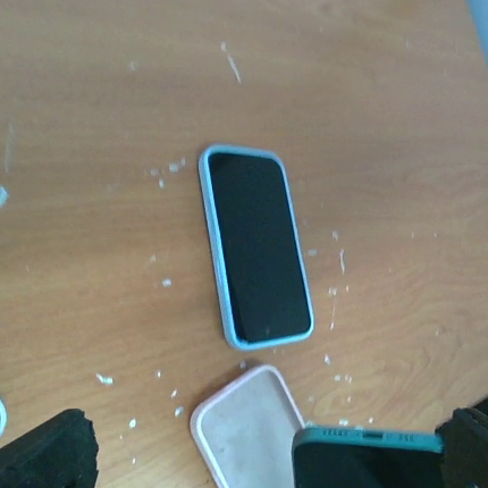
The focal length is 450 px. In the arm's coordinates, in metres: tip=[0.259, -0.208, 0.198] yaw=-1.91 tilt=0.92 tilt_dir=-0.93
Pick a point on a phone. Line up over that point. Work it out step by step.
Phone: pixel (264, 303)
Spot straight below the gripper: (65, 418)
Error right in the picture: about 0.126 m
Error up in the picture: about 0.079 m
Picture right, in the arm's axes = (cos(yaw), sin(yaw)) = (cos(-1.91), sin(-1.91)) = (-0.333, -0.943)
Picture up, in the arm's axes = (-sin(yaw), cos(yaw)) = (0.943, -0.333)
Move = error right * picture right + error up * picture up = 0.126 * (-0.333, -0.943) + 0.079 * (0.943, -0.333) = (0.033, -0.145) m
Target = tip + move = (0.259, -0.208) + (0.033, -0.145) = (0.292, -0.353) m
Length of the move = sqrt(0.033^2 + (-0.145)^2) = 0.149 m
Lined up to begin with (within 0.02 m)? 0.149 >= 0.02, so no
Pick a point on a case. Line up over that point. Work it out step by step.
Case: pixel (219, 148)
Spot straight below the gripper: (65, 418)
Error right in the picture: about 0.082 m
Error up in the picture: about 0.192 m
Picture right, in the arm's axes = (cos(yaw), sin(yaw)) = (cos(-1.91), sin(-1.91)) = (-0.333, -0.943)
Picture up, in the arm's axes = (-sin(yaw), cos(yaw)) = (0.943, -0.333)
Move = error right * picture right + error up * picture up = 0.082 * (-0.333, -0.943) + 0.192 * (0.943, -0.333) = (0.154, -0.141) m
Target = tip + move = (0.259, -0.208) + (0.154, -0.141) = (0.413, -0.349) m
Length of the move = sqrt(0.154^2 + (-0.141)^2) = 0.209 m
Lined up to begin with (within 0.02 m)? 0.209 >= 0.02, so no
